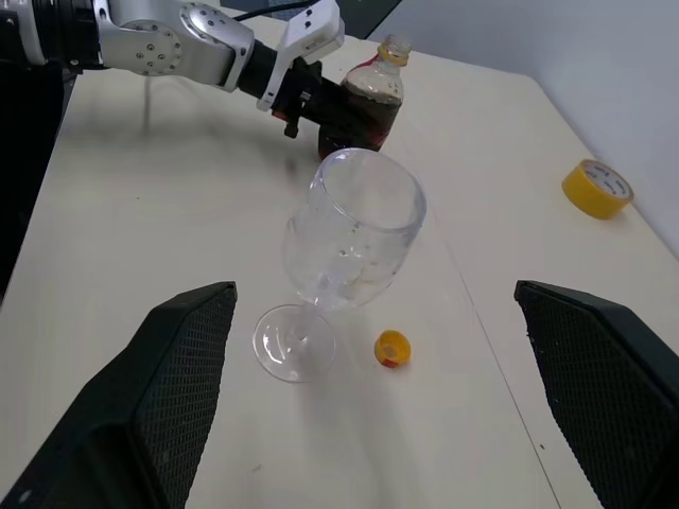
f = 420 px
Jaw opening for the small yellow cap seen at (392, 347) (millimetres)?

About 32mm, judging by the image.

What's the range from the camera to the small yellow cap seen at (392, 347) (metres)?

It's 0.35m away.

